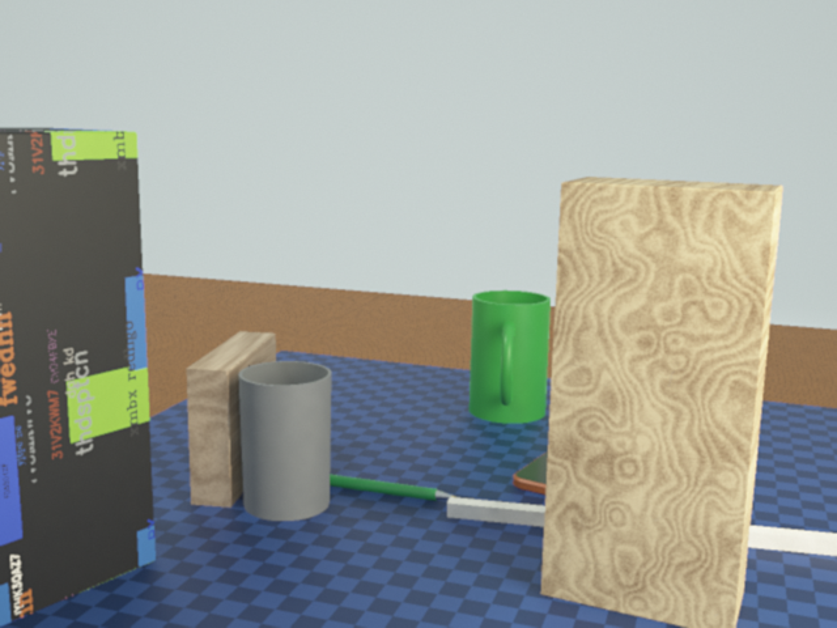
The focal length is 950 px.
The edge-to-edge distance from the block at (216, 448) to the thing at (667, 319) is 22.5 cm.
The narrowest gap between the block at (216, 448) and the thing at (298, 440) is 0.4 cm.
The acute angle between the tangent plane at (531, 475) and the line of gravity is 88°.
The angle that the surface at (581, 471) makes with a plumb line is 0°.
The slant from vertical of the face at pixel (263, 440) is 1°.
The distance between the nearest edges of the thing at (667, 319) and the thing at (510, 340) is 21.7 cm.
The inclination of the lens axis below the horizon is 12°.
